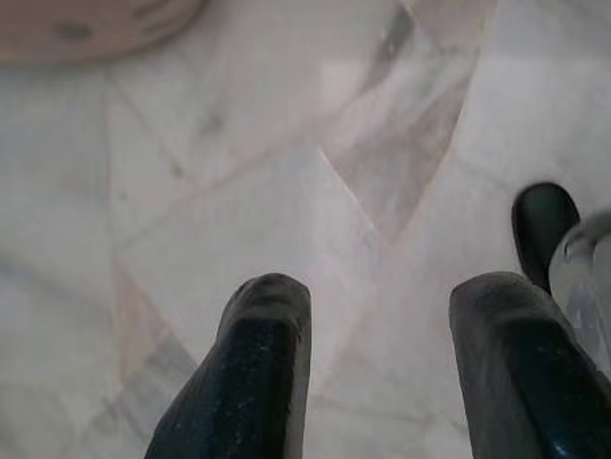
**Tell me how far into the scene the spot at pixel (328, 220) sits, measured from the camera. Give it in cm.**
62.3 cm

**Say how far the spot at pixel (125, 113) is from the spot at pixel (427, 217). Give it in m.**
0.396 m

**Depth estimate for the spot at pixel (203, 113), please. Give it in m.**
0.664 m

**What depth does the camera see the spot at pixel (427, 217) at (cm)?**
59.7 cm

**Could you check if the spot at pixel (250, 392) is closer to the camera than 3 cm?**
nope

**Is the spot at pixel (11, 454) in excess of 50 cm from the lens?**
yep

